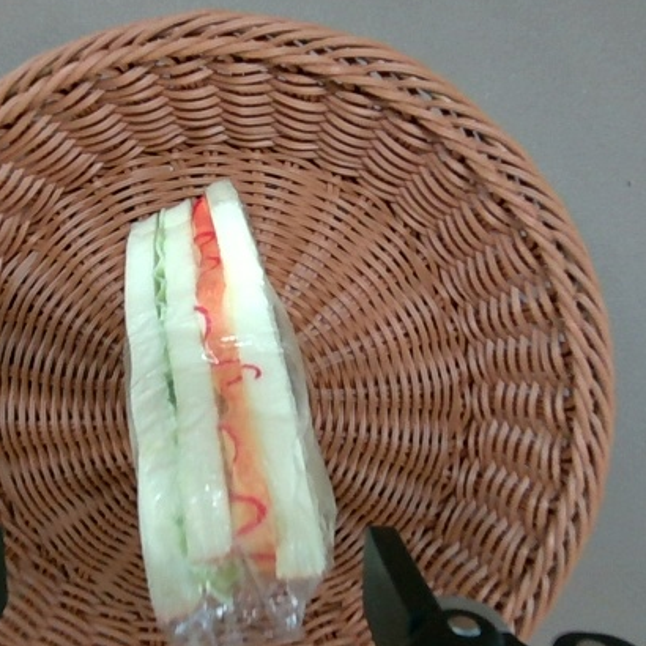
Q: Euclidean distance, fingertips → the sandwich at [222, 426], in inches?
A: 1.2
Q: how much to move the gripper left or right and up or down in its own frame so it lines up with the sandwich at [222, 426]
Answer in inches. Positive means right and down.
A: 0.4, -1.0
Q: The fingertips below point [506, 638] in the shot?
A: no
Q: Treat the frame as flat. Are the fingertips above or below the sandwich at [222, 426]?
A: below
